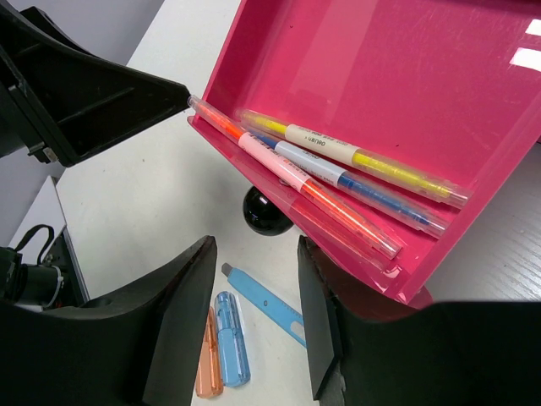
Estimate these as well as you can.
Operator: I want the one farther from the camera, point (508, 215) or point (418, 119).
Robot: Between point (418, 119) and point (508, 215), the one that lies farther from the camera is point (508, 215).
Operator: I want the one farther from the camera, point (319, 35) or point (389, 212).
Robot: Between point (389, 212) and point (319, 35), the one that lies farther from the camera is point (319, 35).
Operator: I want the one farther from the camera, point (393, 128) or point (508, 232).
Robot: Between point (508, 232) and point (393, 128), the one that lies farther from the camera is point (508, 232).
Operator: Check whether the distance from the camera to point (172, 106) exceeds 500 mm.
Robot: No.
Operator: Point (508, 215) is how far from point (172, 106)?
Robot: The straight-line distance between point (172, 106) and point (508, 215) is 232 mm.
